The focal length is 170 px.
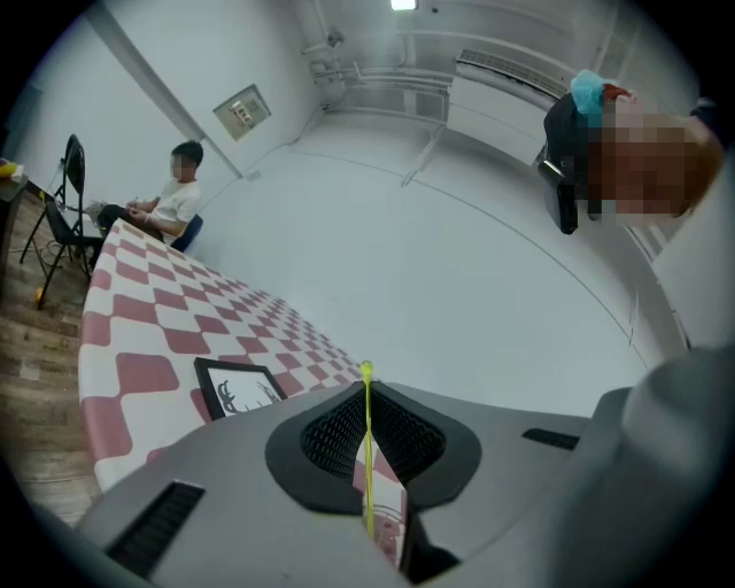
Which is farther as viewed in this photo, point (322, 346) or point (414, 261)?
point (414, 261)

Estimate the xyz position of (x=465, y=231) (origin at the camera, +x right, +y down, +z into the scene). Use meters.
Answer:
(0.681, -0.441, 1.066)

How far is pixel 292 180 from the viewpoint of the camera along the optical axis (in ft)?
4.979

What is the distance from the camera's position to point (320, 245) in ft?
4.014

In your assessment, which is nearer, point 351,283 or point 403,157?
point 351,283

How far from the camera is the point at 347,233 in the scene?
1.210 m

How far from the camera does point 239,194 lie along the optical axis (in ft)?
5.456

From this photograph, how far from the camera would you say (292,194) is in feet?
4.758

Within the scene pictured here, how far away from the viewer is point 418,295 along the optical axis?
1008 mm

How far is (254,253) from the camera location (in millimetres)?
1328

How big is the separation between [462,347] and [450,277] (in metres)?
0.424

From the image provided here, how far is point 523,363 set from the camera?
793 mm

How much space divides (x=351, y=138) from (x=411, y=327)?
2.128 metres

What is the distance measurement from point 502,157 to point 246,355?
2452 mm

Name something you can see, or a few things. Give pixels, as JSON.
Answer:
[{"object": "star stick", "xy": [369, 449]}]

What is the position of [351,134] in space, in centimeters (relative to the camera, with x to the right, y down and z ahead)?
(-18.0, -189.2, 160.7)

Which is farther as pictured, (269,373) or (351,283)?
(351,283)

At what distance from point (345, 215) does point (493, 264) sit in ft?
3.657
